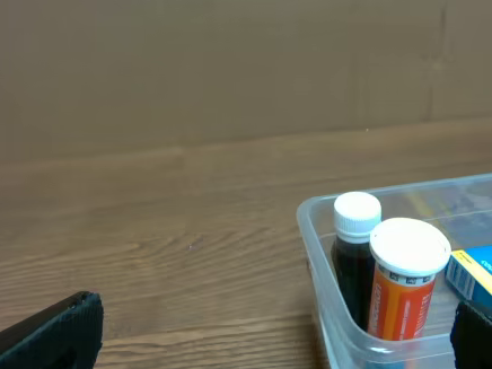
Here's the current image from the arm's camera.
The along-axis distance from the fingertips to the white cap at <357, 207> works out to 13 centimeters.
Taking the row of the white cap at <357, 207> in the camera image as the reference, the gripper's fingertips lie below it.
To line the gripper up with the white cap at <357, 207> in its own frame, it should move 5 centimeters to the right and 4 centimeters down.
